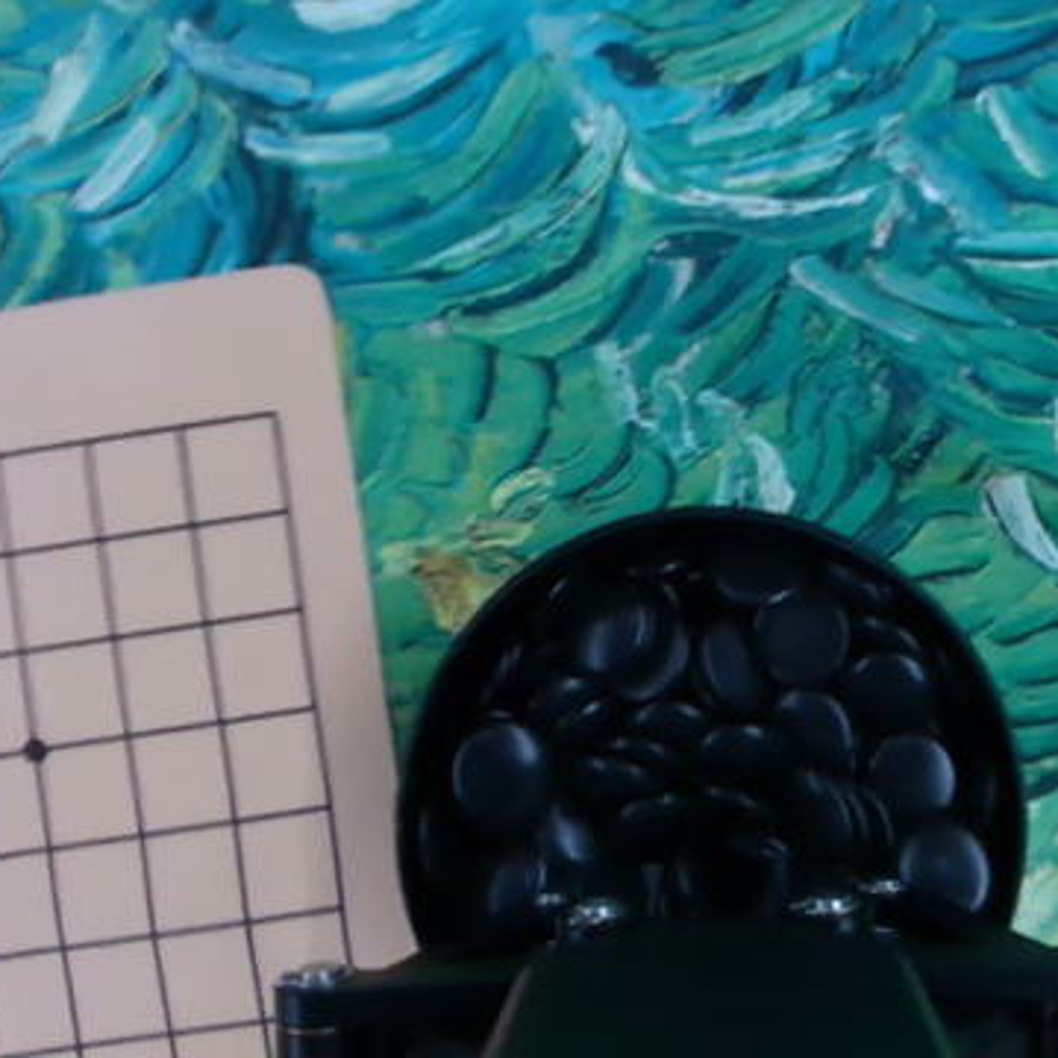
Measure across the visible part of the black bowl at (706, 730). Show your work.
Real size: about 12.3 cm
Opposite edges: (416, 735), (1000, 708)
Size in the image = sqrt((1000 - 416)^2 + (735 - 708)^2) = 585 px
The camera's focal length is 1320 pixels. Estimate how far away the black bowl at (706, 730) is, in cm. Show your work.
Depth = focal length * real size / size in the image = 1320 * 12.3 / 585 = 27.8 cm
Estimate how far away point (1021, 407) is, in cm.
31.9
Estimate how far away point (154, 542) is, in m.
0.324
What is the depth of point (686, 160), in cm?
32.1
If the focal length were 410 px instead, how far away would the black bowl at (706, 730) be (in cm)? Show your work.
Depth = focal length * real size / size in the image = 410 * 12.3 / 585 = 8.6 cm
